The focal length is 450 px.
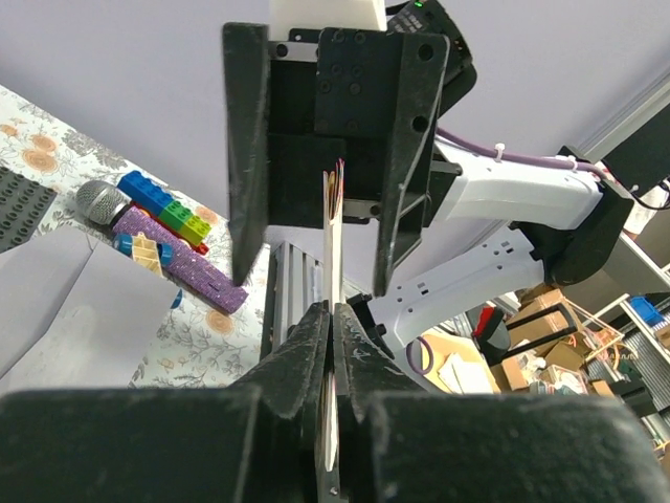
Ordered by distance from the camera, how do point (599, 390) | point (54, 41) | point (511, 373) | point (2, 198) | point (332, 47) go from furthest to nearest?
point (599, 390) > point (511, 373) > point (54, 41) > point (2, 198) > point (332, 47)

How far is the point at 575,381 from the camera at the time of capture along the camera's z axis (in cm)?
306.5

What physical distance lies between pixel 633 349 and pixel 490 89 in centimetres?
411.3

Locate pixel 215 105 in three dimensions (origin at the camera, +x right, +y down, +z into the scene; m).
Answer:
(-0.183, -0.223, 0.690)

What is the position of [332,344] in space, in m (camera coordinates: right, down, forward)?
(-0.001, 0.023, 0.114)

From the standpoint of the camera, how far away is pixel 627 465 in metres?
0.030

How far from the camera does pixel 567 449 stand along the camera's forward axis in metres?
0.031

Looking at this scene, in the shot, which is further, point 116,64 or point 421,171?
point 116,64

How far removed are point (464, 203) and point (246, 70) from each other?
0.788ft

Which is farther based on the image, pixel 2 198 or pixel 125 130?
pixel 125 130

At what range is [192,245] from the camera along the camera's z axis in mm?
610

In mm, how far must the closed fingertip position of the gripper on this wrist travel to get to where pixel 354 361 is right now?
56

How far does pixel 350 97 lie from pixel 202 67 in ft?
1.698

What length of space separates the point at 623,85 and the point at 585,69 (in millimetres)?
77

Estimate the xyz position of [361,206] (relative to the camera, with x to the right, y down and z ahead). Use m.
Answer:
(0.015, -0.025, 0.251)

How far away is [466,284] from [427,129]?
33.5 cm

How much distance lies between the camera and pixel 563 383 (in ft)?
9.544

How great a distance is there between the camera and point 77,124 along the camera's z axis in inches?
26.94

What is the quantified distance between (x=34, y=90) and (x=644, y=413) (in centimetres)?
394.9

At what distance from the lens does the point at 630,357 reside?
3.807 meters

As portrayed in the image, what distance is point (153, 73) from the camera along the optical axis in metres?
0.656

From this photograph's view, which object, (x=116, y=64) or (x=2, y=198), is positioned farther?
(x=116, y=64)

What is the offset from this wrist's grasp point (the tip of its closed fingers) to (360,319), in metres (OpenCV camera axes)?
(0.031, 0.058, 0.371)

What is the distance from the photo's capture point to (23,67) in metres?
0.635

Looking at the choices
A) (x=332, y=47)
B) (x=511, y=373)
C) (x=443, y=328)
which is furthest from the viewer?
(x=511, y=373)

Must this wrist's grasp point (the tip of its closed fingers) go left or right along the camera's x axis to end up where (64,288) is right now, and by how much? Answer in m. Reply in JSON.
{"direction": "left", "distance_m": 0.249}

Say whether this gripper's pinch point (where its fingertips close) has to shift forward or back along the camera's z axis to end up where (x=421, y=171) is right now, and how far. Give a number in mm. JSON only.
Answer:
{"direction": "forward", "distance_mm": 81}
